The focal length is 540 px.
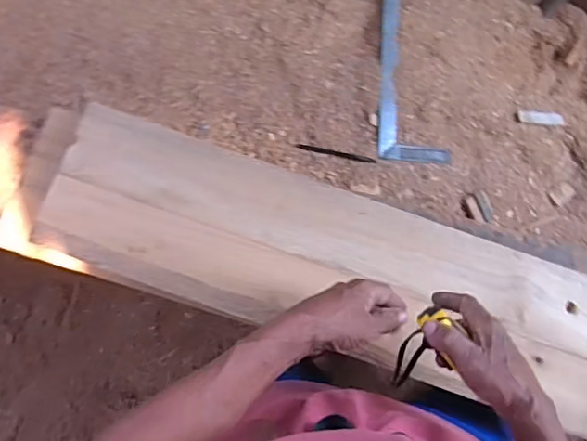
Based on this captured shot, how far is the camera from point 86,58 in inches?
39.26

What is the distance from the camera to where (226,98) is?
963mm

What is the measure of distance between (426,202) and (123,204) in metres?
0.475

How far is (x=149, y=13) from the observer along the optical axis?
3.179ft

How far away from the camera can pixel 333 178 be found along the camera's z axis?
924 millimetres

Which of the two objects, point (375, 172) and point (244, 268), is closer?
point (244, 268)

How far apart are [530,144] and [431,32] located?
0.284 m

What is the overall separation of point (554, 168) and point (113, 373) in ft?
3.682

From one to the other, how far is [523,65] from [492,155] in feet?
0.701

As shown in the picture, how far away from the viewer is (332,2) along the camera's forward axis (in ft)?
3.126

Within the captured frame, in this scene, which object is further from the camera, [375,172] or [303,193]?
[375,172]

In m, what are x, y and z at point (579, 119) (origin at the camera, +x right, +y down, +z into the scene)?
(0.559, -0.199, 0.974)

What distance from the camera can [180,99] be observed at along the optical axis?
0.961m

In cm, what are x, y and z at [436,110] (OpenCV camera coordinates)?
(25.7, -19.7, 92.8)

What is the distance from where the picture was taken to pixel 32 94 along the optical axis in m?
1.014

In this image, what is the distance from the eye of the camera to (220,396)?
18.78 inches

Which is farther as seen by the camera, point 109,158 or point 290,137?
point 290,137

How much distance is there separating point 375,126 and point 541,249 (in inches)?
13.92

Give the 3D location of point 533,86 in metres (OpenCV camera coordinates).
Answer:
(0.469, -0.262, 0.983)

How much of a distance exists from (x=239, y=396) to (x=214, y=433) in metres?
0.034

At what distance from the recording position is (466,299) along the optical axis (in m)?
0.576
